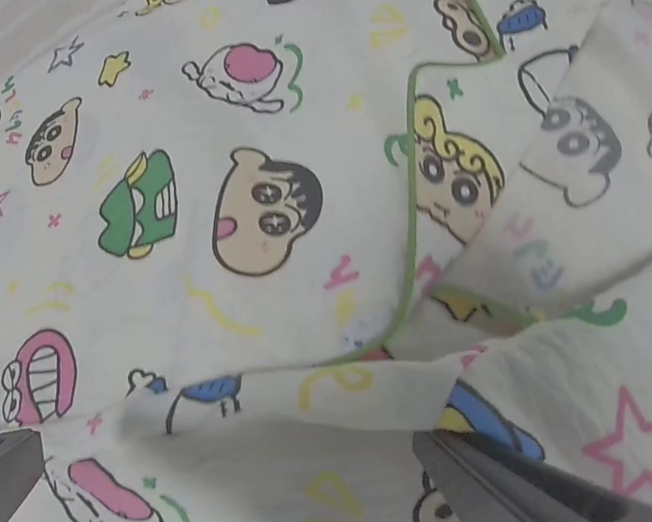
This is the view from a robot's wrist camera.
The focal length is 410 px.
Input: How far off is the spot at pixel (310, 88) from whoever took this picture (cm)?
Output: About 15.9 cm from the camera.
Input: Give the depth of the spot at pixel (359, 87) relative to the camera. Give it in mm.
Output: Close to 153 mm.
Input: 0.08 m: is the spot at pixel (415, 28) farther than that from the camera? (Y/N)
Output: Y
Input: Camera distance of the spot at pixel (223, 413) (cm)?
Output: Close to 10.9 cm.
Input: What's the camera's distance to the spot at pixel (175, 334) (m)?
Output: Depth: 0.134 m.
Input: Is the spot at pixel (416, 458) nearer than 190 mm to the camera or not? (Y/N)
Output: Y
